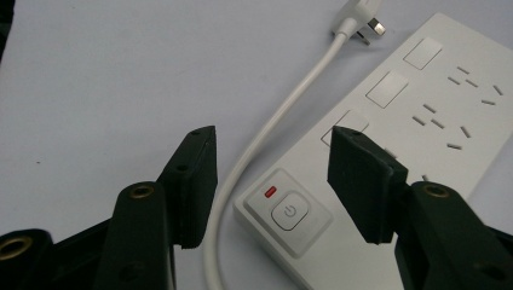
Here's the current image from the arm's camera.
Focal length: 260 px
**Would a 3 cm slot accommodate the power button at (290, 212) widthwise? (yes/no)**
Yes.

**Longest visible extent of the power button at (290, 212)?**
1.9 cm.

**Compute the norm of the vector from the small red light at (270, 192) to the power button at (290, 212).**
1.4 cm.

